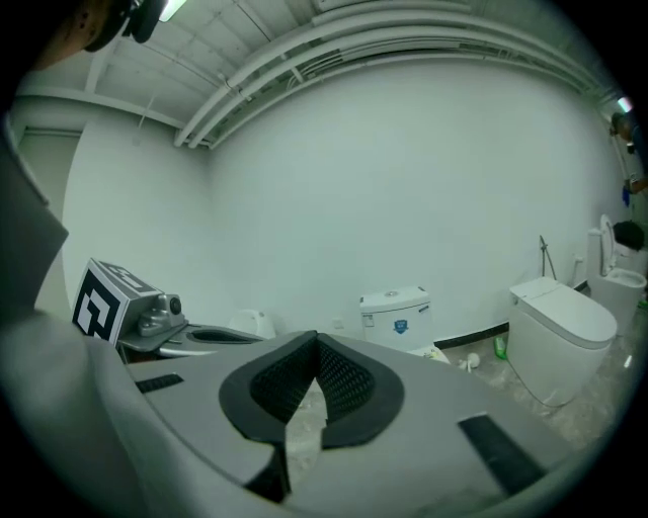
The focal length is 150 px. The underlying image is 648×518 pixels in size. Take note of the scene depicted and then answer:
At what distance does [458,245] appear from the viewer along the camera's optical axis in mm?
827

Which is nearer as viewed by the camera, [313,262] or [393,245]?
[393,245]

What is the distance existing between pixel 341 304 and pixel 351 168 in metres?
1.012

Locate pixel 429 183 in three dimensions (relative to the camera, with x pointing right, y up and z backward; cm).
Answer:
(73.7, 50.1, -83.9)

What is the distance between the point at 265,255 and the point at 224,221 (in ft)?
2.197

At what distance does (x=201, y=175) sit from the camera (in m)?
1.433

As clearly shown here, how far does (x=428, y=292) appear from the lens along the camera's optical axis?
0.928 metres

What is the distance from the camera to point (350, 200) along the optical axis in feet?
3.375

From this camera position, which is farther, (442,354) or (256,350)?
(442,354)

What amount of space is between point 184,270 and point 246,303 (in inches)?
27.53

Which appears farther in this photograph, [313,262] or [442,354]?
[313,262]

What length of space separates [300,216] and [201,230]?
1.156m

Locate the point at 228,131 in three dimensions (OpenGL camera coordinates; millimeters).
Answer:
(-1023, 1423, -1261)

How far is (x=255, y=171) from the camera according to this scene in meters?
1.262

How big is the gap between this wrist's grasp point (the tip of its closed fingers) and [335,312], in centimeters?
113.8

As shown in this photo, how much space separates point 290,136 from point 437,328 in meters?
1.962

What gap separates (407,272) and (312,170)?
102.8cm

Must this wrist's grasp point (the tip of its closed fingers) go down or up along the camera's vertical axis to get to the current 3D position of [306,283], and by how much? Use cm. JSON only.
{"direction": "down", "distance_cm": 15.5}

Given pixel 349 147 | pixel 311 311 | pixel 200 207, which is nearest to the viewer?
pixel 349 147

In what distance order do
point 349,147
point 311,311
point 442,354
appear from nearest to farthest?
point 442,354, point 349,147, point 311,311

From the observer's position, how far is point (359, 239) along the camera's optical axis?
1045 mm

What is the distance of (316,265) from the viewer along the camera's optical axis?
1171 millimetres

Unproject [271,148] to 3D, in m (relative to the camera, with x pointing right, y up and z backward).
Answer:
(-0.435, 0.997, -1.179)

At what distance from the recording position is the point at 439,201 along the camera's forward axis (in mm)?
834

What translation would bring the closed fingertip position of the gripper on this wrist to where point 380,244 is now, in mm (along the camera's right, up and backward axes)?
(419, 147, -898)

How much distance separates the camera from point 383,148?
0.899 m

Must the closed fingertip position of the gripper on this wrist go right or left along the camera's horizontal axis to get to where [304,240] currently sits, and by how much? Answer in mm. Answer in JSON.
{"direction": "left", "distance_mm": 116}
